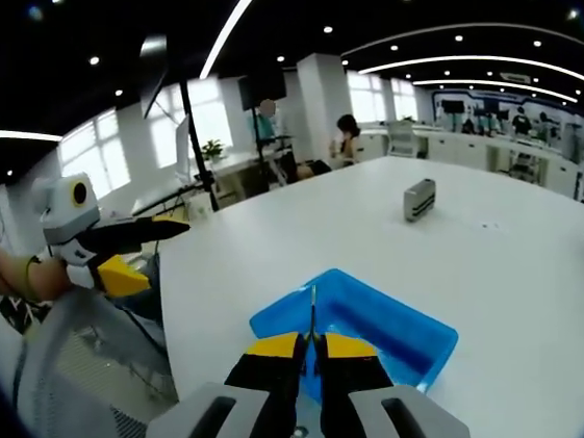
Let me check the distance from the surface at column 244, row 249 to the surface at column 224, row 98. I need it in m. A rough figure will do.
Answer:
around 4.2 meters
Let me check the distance from the surface at column 324, row 58 to the surface at column 396, row 76. I need it in m. A rough figure will do.
Answer:
around 3.5 meters
Let me check the distance from the surface at column 395, row 276 to the surface at column 341, row 171. I need it in m. A rough figure will do.
Answer:
around 0.7 meters
Tell me the distance between the camera and the surface at column 243, row 194. I need it in m. A rough figure will do.
Answer:
around 3.0 meters
The surface at column 341, row 171 or the surface at column 224, row 98, which one's closer?
Answer:
the surface at column 341, row 171
In this image, which is closer: the surface at column 395, row 276 or the surface at column 324, row 58?
Answer:
the surface at column 395, row 276
